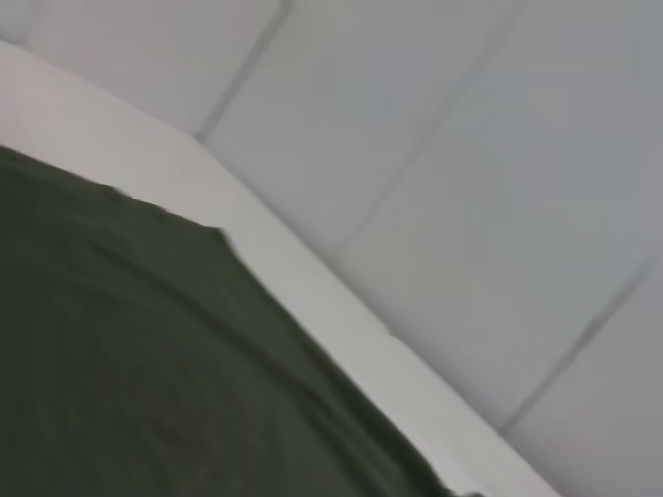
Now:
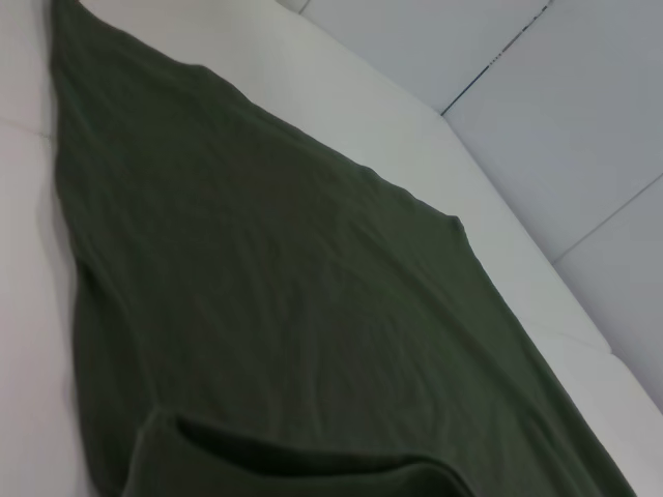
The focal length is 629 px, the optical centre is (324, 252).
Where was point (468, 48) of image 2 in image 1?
[211, 73]
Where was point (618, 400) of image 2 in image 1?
[397, 370]
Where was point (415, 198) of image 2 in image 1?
[170, 212]
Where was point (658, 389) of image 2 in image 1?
[434, 357]
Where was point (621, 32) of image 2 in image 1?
[344, 46]
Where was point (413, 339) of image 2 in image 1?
[173, 343]
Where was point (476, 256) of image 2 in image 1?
[244, 262]
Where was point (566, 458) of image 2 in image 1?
[346, 427]
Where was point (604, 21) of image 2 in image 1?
[328, 37]
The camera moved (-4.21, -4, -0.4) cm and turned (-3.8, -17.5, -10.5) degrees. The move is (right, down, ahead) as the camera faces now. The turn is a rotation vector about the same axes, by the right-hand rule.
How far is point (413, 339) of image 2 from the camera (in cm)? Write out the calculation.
Same point in image 1: (173, 343)
Lens distortion: small
Without the rotation = (173, 343) rotated by (3.8, 17.5, 10.5) degrees = (358, 288)
Shift in x = 358 − 413 = -55 px
Pixels from centre = 358 − 324 = 34 px
Depth = (focal length × move right − pixels from centre × move ahead) ÷ shift = (629 × (-4.21) − 34 × (-0.4)) ÷ (-55) = (-2648.09 − (-13.6)) ÷ (-55) = -2634.49 ÷ (-55) = 47.9 cm
